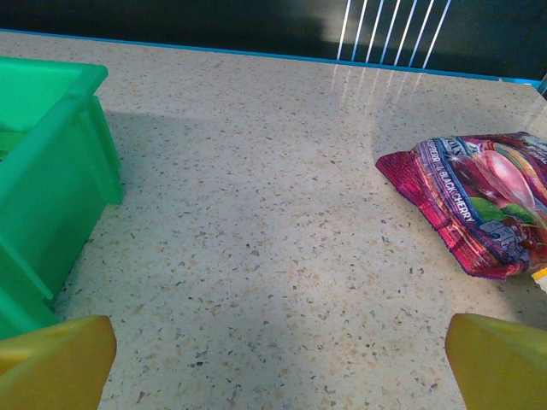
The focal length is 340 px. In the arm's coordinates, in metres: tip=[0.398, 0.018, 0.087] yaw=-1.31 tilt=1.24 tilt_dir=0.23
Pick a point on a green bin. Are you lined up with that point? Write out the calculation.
Green bin: at (60, 177)
Spot straight below the gripper: (265, 407)
Offset right in the picture ≈ -0.104 m
Offset up in the picture ≈ 0.081 m
Picture right, in the arm's axes = (cos(yaw), sin(yaw)) = (cos(-1.31), sin(-1.31)) = (0.258, -0.966)
Picture up, in the arm's axes = (-sin(yaw), cos(yaw)) = (0.966, 0.258)
Move = offset right × picture right + offset up × picture up = -0.104 × (0.258, -0.966) + 0.081 × (0.966, 0.258) = (0.051, 0.121) m
Target = tip + move = (0.398, 0.018) + (0.051, 0.121) = (0.449, 0.139) m
Distance to move = √(0.051² + 0.121²) = 0.131 m
Lined up (within 0.02 m)? 0.131 ≥ 0.02, so no
